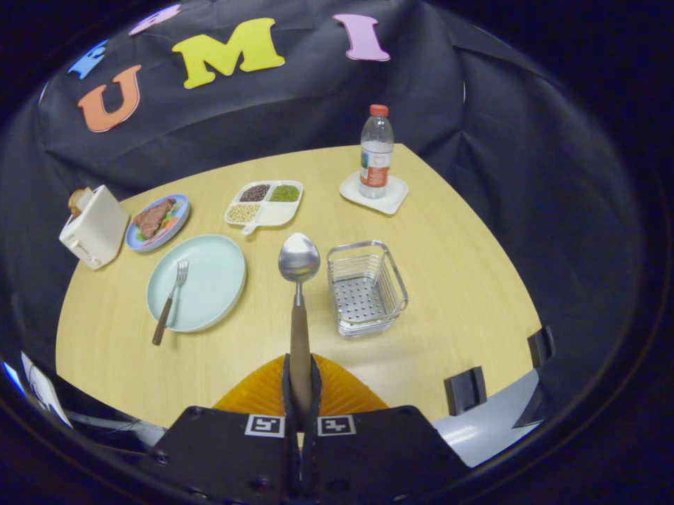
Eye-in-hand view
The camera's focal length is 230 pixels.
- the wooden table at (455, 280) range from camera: 33.6 cm
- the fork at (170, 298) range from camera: 29.2 cm
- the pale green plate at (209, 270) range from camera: 35.6 cm
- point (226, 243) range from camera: 37.9 cm
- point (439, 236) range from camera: 40.4 cm
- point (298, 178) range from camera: 55.7 cm
